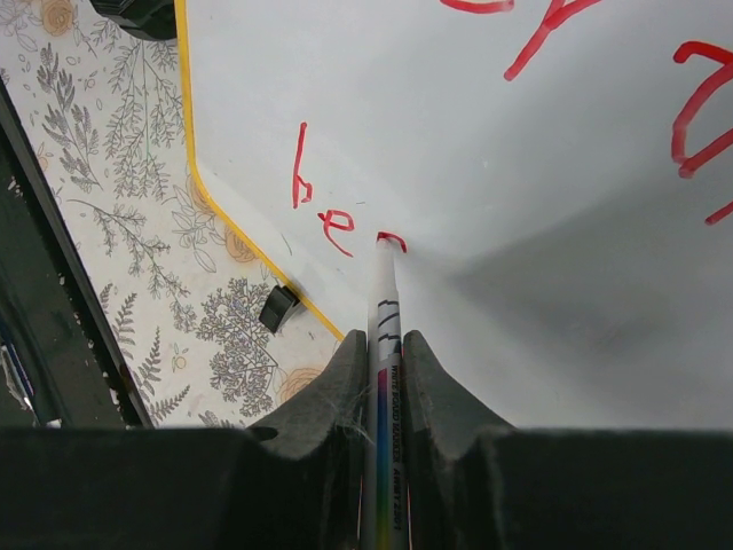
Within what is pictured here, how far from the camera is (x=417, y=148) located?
0.155 m

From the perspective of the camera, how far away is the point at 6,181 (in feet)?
1.187

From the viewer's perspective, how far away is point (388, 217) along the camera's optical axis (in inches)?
7.23

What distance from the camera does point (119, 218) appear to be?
338 millimetres

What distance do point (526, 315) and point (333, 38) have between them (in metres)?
0.107

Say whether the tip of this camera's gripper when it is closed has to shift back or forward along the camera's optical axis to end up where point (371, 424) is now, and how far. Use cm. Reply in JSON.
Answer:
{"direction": "back", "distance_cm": 3.7}

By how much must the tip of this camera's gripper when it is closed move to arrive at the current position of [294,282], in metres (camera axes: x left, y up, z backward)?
(0.045, 0.016, -0.122)

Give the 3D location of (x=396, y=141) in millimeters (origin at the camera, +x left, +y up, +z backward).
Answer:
(-10, 43, -160)

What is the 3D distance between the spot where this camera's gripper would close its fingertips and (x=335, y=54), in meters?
0.092

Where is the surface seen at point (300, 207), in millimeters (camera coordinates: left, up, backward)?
(29, 30, -223)

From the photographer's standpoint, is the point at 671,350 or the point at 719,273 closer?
the point at 719,273

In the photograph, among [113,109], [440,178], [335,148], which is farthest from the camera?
[113,109]

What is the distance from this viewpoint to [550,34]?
108mm

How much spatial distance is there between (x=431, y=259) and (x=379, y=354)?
2.23 inches

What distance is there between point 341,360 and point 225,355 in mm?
219

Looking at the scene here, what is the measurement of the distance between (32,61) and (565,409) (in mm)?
410

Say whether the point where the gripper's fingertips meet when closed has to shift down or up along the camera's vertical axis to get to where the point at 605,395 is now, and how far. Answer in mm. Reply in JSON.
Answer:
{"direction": "down", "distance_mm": 19}

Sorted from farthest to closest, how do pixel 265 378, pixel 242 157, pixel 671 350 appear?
1. pixel 265 378
2. pixel 242 157
3. pixel 671 350

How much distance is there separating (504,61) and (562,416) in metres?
0.126

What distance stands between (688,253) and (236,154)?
0.633 feet

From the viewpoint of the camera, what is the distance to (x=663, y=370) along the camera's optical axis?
13.5 cm

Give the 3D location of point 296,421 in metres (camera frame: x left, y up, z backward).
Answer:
(0.011, -0.024, -0.081)

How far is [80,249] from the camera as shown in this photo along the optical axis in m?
0.345

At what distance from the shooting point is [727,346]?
117 millimetres

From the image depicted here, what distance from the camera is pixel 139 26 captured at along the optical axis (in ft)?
0.963

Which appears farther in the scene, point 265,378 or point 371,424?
point 265,378

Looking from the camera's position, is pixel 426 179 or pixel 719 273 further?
pixel 426 179
